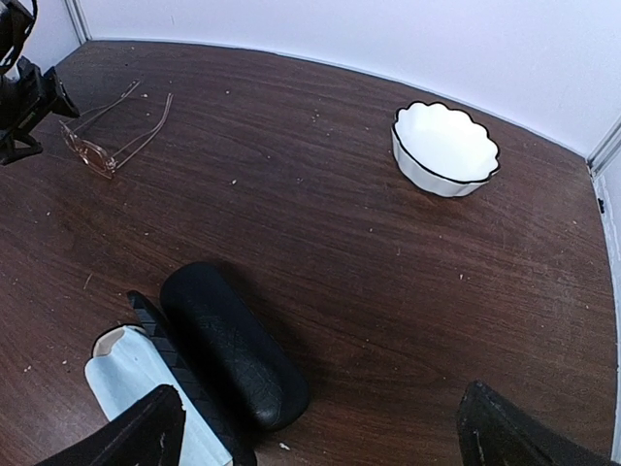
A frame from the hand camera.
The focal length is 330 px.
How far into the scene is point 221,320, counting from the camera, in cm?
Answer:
24.3 cm.
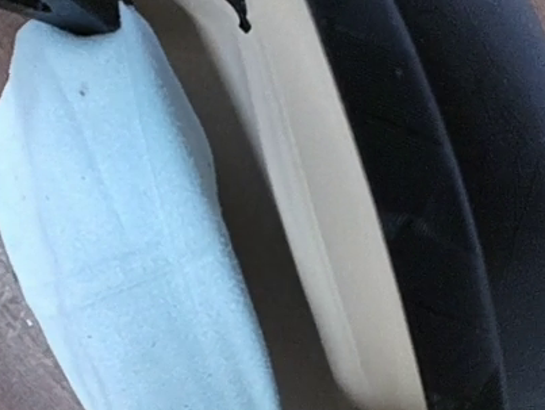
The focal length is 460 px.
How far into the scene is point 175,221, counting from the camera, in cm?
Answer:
9.4 cm.
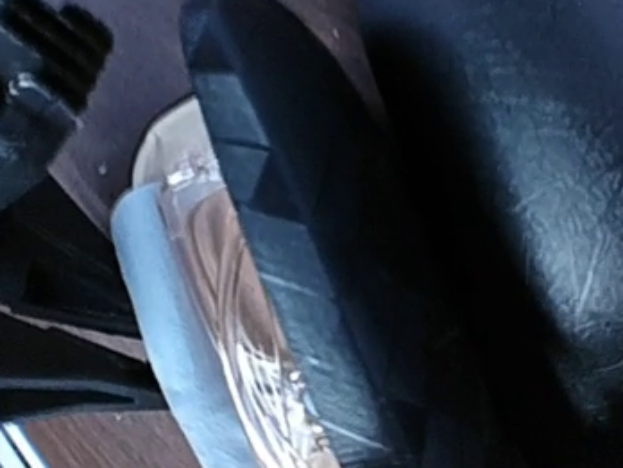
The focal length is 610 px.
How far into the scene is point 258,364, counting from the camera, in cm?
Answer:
15.2 cm.
